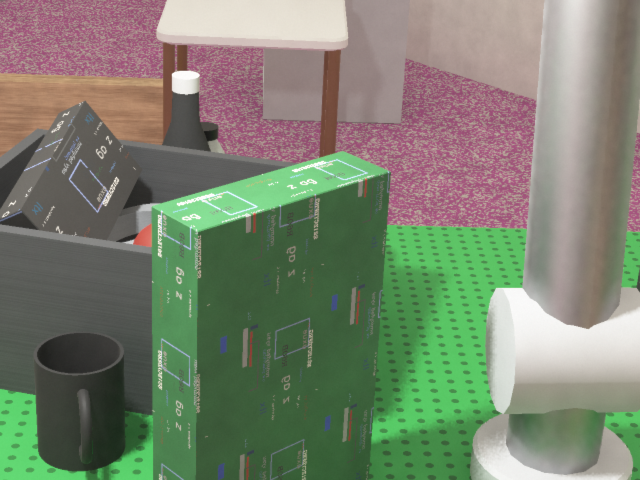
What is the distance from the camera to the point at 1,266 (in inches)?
50.19

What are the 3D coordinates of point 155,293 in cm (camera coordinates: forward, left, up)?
(103.5, 12.4, -4.0)

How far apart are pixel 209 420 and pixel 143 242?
1.015ft

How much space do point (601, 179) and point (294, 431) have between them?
12.63 inches

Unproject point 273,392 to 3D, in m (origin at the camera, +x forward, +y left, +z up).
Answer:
(1.087, 0.037, -0.121)

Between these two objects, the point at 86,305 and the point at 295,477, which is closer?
the point at 295,477

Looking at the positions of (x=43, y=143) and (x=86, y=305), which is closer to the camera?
(x=86, y=305)

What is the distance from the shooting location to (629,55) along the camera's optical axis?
1070mm

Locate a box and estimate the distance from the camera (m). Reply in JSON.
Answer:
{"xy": [73, 179], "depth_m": 1.350}

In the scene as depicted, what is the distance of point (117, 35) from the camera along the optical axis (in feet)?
15.260

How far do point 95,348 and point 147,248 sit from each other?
0.103m

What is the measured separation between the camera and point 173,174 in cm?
147.3

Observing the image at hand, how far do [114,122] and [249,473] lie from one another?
2.419 m

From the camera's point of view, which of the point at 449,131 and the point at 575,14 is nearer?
the point at 575,14

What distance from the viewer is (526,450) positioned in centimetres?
118.5

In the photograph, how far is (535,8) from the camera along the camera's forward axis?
4139 millimetres

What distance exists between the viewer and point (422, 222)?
10.961 ft

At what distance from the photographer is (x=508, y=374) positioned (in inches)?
44.91
